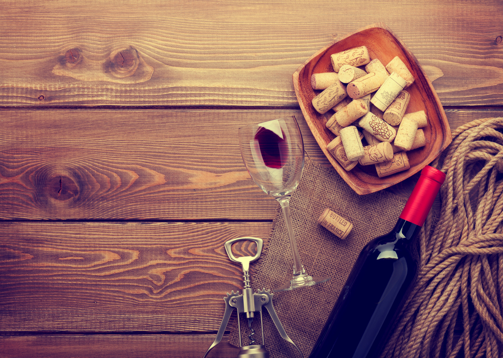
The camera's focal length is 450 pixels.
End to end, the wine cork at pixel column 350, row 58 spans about 4.6 cm.
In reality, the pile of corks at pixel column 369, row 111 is 11.7 cm wide.
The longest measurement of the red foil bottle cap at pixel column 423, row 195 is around 6.0 cm.
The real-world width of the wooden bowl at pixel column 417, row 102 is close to 15.6 cm.
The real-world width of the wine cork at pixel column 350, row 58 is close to 2.0 cm.
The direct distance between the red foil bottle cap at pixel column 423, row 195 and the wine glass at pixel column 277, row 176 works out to 15.1 cm.
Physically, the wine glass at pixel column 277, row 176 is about 18.4 cm in length.
